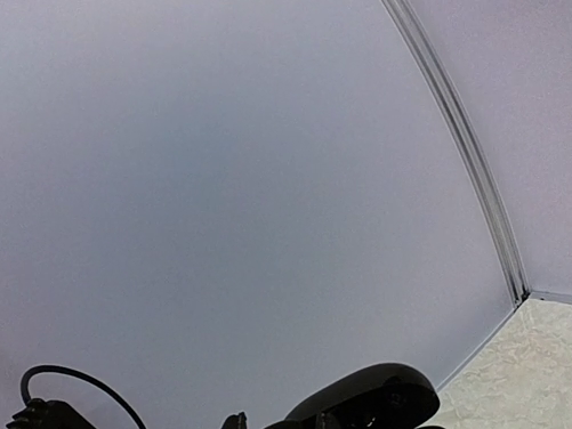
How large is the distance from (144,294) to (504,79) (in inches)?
24.32

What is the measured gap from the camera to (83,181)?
1.459 feet

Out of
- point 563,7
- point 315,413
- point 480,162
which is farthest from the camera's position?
point 480,162

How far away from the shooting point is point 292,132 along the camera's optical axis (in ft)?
1.797

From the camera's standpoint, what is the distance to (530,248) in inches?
25.05

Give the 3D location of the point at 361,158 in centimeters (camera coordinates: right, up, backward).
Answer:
(11.5, 8.7, -58.6)

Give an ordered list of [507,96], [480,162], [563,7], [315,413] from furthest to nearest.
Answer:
1. [480,162]
2. [507,96]
3. [563,7]
4. [315,413]

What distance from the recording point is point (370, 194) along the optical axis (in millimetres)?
588

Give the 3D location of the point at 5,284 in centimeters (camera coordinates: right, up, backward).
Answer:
(-35.7, -8.6, -40.0)

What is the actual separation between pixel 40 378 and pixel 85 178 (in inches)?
10.59

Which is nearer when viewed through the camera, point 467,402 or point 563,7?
point 563,7

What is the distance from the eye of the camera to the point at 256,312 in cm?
51.5

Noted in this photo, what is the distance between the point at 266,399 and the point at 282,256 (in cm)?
20.9

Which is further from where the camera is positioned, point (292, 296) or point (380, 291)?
point (380, 291)

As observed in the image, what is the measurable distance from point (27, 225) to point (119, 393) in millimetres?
248

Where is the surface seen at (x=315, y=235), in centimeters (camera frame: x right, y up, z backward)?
(4.2, -3.0, -55.2)

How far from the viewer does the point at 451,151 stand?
656 millimetres

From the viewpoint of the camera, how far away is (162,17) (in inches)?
19.20

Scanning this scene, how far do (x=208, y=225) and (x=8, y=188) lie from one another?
0.272 m

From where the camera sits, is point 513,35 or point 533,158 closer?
point 513,35

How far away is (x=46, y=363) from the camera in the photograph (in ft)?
1.350

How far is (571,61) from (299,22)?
1.345 feet

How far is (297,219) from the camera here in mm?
543
